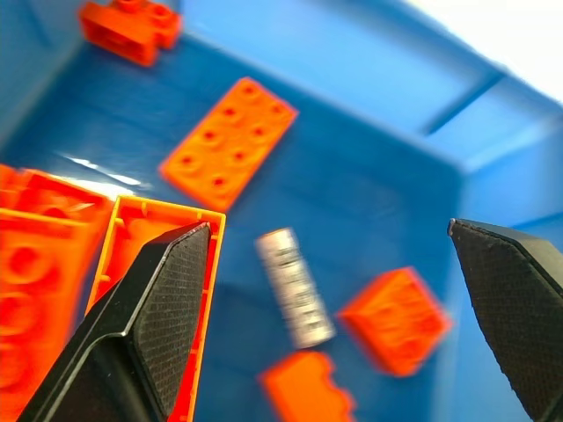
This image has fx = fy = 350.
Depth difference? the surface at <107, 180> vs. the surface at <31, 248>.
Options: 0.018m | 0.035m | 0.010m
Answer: 0.035m
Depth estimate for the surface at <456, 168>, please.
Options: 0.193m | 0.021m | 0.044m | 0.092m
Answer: 0.193m
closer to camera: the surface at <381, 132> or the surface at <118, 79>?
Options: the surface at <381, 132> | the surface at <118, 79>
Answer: the surface at <118, 79>
